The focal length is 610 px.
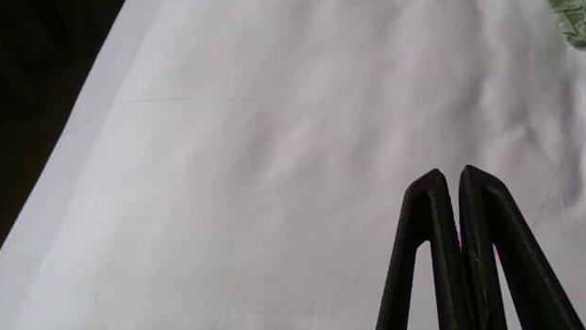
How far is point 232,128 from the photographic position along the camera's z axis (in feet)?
1.227

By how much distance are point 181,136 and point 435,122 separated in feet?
0.502

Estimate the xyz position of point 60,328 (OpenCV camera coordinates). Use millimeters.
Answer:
(-107, 77, 298)

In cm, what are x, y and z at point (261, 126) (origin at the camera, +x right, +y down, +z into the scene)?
(-1.8, -2.3, 37.5)

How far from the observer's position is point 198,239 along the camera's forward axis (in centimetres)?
32.3

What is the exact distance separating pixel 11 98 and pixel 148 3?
0.960m

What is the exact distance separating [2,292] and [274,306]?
13.5 cm

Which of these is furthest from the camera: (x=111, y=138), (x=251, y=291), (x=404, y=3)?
(x=404, y=3)

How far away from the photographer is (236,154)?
1.182ft

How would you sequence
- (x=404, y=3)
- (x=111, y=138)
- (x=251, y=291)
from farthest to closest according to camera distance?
(x=404, y=3), (x=111, y=138), (x=251, y=291)

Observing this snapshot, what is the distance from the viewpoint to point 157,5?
45.9cm

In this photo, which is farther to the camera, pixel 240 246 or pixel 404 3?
pixel 404 3

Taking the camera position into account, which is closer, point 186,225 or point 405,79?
point 186,225

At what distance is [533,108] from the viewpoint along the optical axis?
37.8cm

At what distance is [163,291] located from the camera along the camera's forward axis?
30.3 centimetres

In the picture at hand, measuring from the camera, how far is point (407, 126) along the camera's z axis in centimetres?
37.2

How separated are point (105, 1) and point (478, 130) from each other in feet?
4.060

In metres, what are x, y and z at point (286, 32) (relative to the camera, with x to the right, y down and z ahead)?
(-0.003, -0.091, 0.436)

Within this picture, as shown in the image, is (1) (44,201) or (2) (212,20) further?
(2) (212,20)

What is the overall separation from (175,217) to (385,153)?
0.124 metres

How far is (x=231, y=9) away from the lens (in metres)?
0.455

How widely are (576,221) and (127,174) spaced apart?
0.252 metres

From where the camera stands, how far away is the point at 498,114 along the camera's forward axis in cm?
37.6
